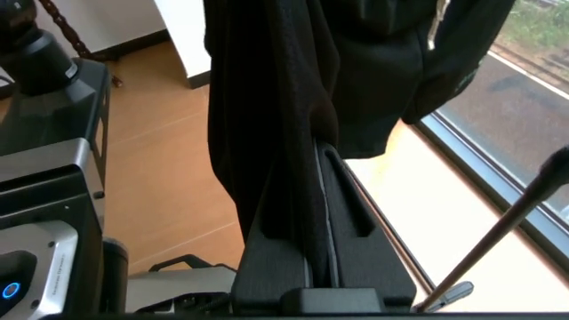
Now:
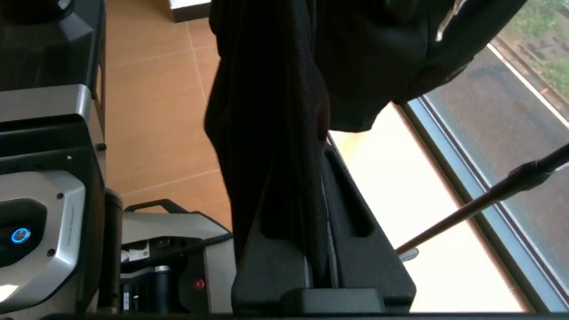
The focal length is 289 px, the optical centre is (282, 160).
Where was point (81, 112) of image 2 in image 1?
[78, 162]
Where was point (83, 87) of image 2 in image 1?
[82, 140]
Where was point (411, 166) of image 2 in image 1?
[443, 190]
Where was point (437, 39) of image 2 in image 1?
[430, 48]
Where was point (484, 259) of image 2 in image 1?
[557, 287]
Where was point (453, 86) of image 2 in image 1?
[471, 101]
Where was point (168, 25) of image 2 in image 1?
[185, 92]
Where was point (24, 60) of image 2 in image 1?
[33, 125]
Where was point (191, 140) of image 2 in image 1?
[213, 193]
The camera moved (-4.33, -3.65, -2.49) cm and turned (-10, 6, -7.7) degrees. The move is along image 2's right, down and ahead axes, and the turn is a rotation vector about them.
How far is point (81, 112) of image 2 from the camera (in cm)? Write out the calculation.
Same point in image 1: (78, 162)
Lens distortion: small
Corrected for the turn = (78, 162) rotated by (10, -6, 7.7) degrees = (28, 76)
Shift in x = 28 - 81 = -53 px
Pixels from centre = 28 - 282 = -254 px
Depth = (focal length · move right - pixels from centre · move ahead) / shift = (289 · (-4.33) - (-254) · (-2.49)) / (-53) = (-1251.37 - 632.46) / (-53) = -1883.83 / (-53) = 35.5 cm
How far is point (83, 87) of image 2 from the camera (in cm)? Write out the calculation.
Same point in image 1: (82, 140)
Lens distortion: small
Corrected for the turn = (82, 140) rotated by (10, -6, 7.7) degrees = (33, 52)
Shift in x = 33 - 83 = -50 px
Pixels from centre = 33 - 282 = -249 px
Depth = (focal length · move right - pixels from centre · move ahead) / shift = (289 · (-4.33) - (-249) · (-2.49)) / (-50) = (-1251.37 - 620.01) / (-50) = -1871.38 / (-50) = 37.4 cm
